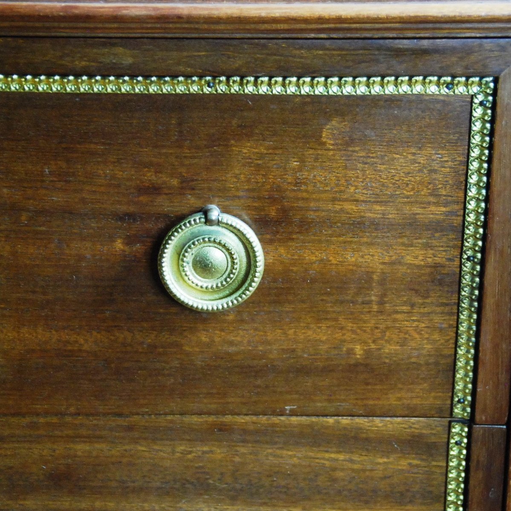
Is the vertical brass molding strip at 472,247's width bigger than 0.02 meters? (Y/N) N
Please work out how wide the beaded brass rosette at 211,262 is. Use meters. Round it. Answer in a sentence. Measured across, the beaded brass rosette at 211,262 comes to 0.05 meters.
Need to know how long the vertical brass molding strip at 472,247 is before moving on. Use meters. Round it. Answer in a sentence. The span of the vertical brass molding strip at 472,247 along its longest direction is 0.15 meters.
